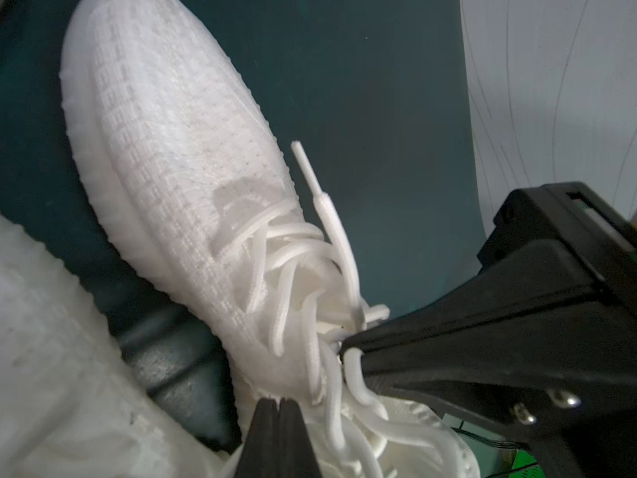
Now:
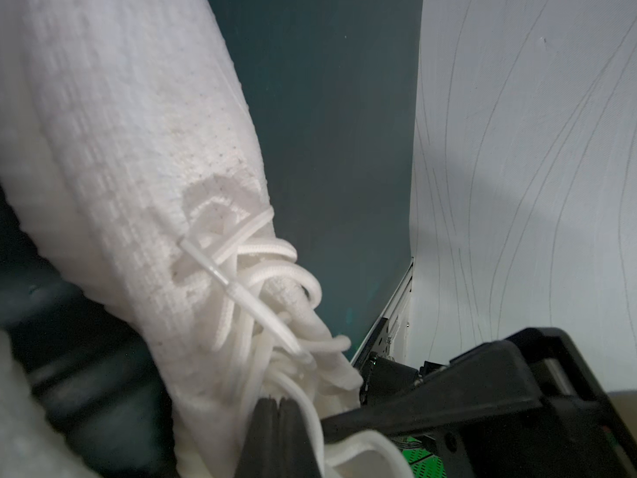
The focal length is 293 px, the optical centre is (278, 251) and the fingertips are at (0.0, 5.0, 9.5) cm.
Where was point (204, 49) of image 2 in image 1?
[222, 84]
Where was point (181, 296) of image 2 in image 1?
[220, 268]
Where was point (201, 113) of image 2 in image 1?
[225, 133]
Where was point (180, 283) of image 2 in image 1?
[218, 259]
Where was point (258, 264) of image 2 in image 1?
[288, 244]
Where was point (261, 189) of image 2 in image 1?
[285, 185]
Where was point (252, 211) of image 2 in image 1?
[276, 201]
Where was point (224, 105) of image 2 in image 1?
[243, 123]
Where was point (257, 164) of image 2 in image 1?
[279, 166]
